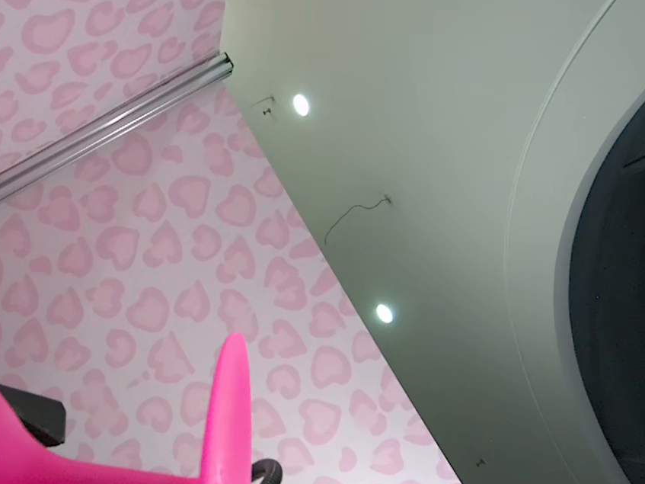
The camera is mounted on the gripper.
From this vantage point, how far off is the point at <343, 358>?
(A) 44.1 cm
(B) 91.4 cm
(B)

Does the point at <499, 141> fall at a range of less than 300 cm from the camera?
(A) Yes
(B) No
(A)

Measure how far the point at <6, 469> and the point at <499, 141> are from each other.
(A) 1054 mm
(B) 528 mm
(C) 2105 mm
(C)

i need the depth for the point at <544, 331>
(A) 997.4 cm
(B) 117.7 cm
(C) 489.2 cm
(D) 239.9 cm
(D)

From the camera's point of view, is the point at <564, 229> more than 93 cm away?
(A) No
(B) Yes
(B)

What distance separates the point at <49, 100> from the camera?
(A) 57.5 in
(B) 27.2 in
(B)

